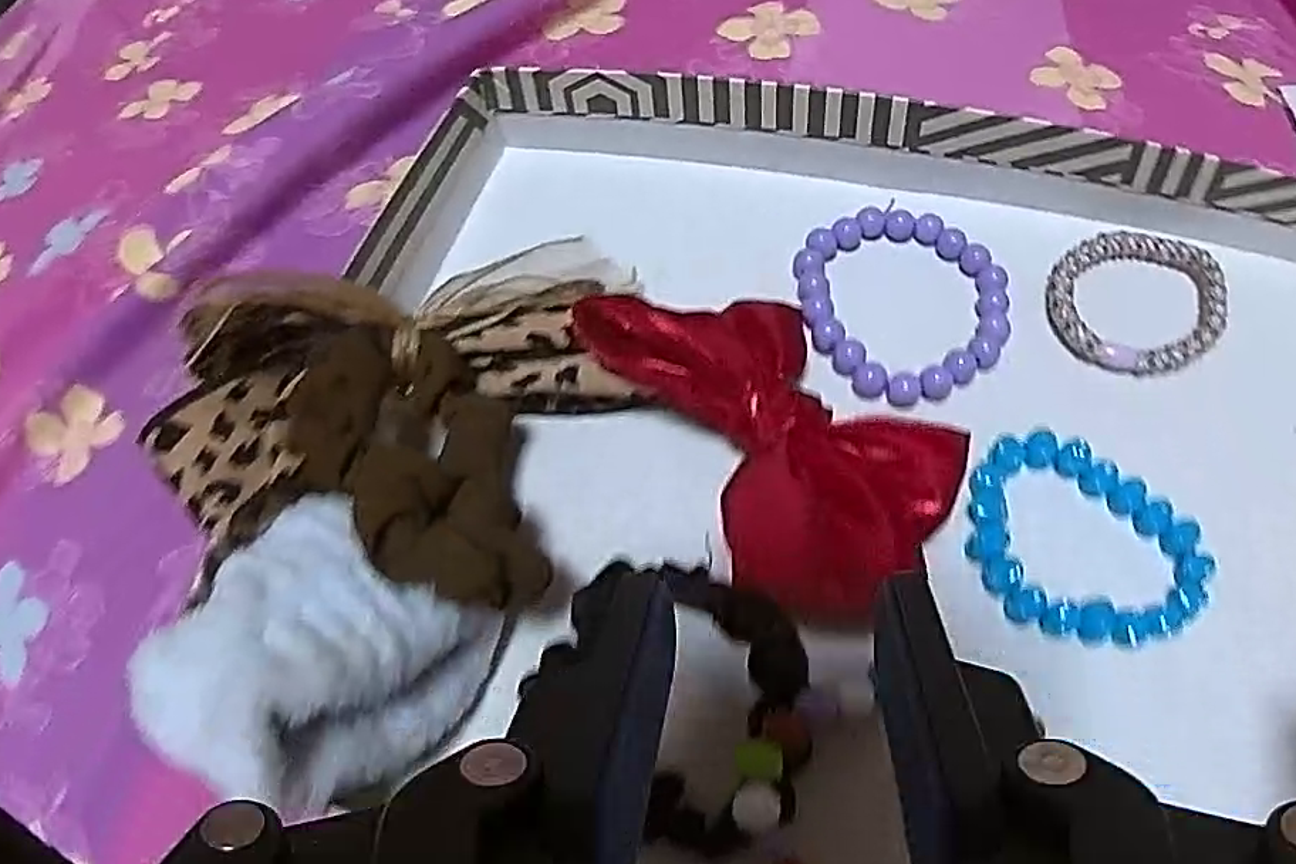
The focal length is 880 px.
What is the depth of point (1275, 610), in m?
0.201
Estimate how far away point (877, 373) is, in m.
0.236
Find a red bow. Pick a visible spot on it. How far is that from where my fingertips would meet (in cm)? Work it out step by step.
Where the fingertips would meet: pixel (777, 603), depth ≈ 13.1 cm
Red bow: pixel (829, 508), depth ≈ 18.9 cm
Forward = object depth - fingertip depth = 18.9 - 13.1 = 5.8 cm
Right of the fingertips ≈ 1.1 cm
Down from the fingertips ≈ -0.6 cm
Total distance = sqrt(forward^2 + right^2 + down^2) = sqrt(5.8^2 + 1.1^2 + (-0.6)^2) = 5.9 cm
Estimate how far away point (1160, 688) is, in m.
0.191
